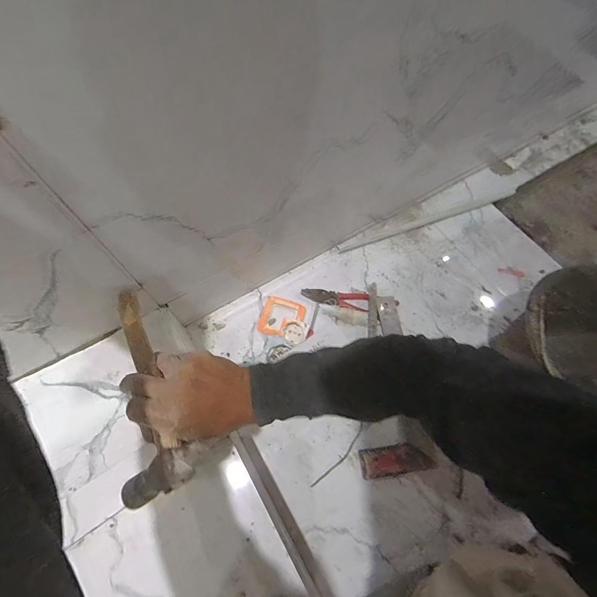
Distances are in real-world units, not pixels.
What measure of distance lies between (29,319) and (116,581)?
1.013 ft

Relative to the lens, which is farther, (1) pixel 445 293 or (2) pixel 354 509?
(1) pixel 445 293

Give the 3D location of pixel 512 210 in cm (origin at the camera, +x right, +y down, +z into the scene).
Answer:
(73.6, -30.3, 104.7)

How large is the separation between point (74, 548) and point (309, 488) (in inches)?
11.90

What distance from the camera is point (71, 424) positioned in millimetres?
397

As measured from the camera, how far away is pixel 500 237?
69.5 cm

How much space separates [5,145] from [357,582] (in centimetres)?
62.9

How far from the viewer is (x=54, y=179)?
0.25m

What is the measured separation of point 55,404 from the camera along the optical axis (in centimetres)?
40.1

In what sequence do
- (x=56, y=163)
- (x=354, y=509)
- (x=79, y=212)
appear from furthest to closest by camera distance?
(x=354, y=509) → (x=79, y=212) → (x=56, y=163)

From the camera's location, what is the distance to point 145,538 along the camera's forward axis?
1.175ft

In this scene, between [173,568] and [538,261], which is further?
[538,261]

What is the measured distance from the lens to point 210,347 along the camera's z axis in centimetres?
56.3

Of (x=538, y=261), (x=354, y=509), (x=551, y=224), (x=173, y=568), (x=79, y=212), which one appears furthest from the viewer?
(x=551, y=224)

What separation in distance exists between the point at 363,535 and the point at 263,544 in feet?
0.60

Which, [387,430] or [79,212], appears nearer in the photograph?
[79,212]

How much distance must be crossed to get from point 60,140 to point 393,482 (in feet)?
1.95

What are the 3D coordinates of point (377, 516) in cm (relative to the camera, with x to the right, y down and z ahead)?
(12.2, 33.8, 47.1)

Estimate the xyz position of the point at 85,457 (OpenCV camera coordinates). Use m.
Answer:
(-0.270, 0.203, 0.387)

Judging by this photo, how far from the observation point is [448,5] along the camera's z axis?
32.3 centimetres

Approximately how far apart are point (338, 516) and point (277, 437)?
0.482 feet

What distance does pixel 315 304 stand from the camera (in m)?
0.60

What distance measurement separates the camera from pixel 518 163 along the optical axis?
0.80 meters
